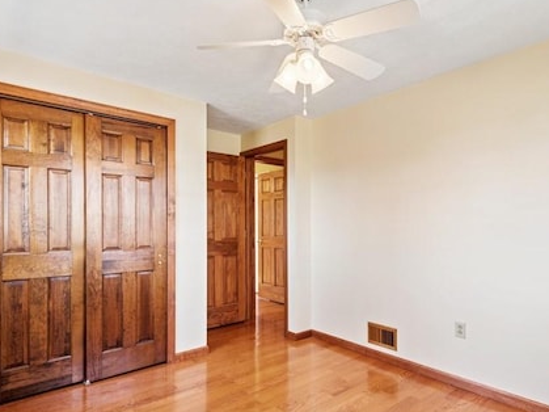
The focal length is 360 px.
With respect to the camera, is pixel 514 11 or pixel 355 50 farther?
pixel 355 50

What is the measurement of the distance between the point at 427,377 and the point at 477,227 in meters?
1.23

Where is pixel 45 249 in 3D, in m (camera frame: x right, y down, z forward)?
(-1.61, 0.31, 2.53)

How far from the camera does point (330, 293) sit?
3.70 m

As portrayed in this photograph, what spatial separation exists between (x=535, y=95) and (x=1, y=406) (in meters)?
3.99

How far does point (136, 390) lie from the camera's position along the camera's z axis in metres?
2.56

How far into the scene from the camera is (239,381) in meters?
2.72

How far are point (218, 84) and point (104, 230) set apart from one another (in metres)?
1.45

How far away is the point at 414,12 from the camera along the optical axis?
1438 millimetres

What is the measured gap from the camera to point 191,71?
8.87ft

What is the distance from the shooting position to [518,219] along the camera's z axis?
2.40 metres

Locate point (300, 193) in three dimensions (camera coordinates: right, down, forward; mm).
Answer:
(275, -123, 3857)

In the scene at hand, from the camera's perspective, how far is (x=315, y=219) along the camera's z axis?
3922 mm

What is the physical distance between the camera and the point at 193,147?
3.28 meters

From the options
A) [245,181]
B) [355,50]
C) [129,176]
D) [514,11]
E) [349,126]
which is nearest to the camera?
[514,11]

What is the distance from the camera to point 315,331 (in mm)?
3831

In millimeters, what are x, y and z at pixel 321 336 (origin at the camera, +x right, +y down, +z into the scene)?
(491, 1368, 3740)

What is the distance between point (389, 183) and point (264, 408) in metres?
2.05

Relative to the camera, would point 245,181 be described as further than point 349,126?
Yes

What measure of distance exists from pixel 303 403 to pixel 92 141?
241 cm

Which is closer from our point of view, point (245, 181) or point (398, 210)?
point (398, 210)

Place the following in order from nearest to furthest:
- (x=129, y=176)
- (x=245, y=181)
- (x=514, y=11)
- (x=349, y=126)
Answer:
(x=514, y=11)
(x=129, y=176)
(x=349, y=126)
(x=245, y=181)

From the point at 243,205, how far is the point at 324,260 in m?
1.29
